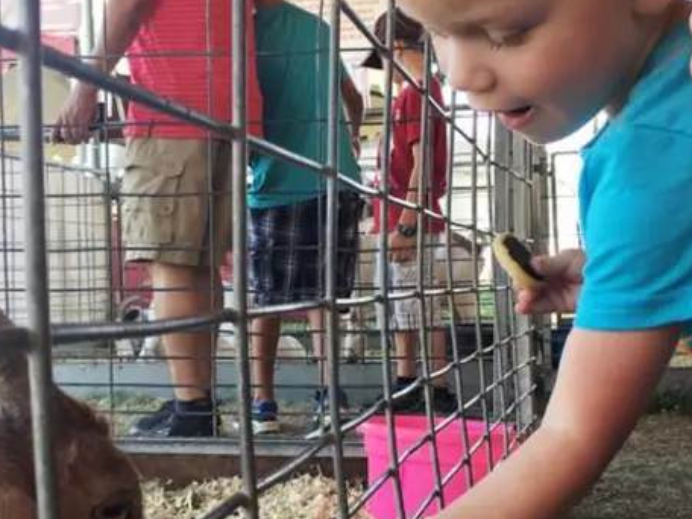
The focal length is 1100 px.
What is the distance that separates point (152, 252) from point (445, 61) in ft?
6.88

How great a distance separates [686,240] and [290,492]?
7.53ft

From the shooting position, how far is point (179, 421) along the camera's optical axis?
340 cm

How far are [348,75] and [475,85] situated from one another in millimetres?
3017

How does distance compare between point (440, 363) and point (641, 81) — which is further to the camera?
point (440, 363)

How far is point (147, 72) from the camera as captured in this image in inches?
117

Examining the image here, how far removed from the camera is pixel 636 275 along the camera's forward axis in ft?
3.21

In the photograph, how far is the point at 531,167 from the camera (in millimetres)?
4283

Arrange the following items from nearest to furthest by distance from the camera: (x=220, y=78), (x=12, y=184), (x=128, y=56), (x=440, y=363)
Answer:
(x=128, y=56)
(x=220, y=78)
(x=440, y=363)
(x=12, y=184)

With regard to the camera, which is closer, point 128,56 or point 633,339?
point 633,339

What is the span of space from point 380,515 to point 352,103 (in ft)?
6.10

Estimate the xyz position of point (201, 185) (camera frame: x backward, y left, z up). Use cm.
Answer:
(-308, 40, 20)

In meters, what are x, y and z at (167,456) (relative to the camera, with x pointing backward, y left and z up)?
(-3.27, 0.54, -0.59)

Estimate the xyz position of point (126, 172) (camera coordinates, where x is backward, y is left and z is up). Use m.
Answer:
(-3.12, 0.62, 0.24)

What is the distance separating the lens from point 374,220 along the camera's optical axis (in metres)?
3.86

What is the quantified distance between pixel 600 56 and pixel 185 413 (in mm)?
2251

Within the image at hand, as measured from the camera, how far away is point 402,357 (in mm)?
4258

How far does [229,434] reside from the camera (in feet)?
12.2

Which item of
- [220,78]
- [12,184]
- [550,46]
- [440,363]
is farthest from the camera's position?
[12,184]

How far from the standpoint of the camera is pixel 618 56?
3.40 feet

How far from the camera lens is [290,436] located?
11.2ft

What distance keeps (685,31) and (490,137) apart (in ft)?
7.56

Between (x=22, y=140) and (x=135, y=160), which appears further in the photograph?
(x=135, y=160)
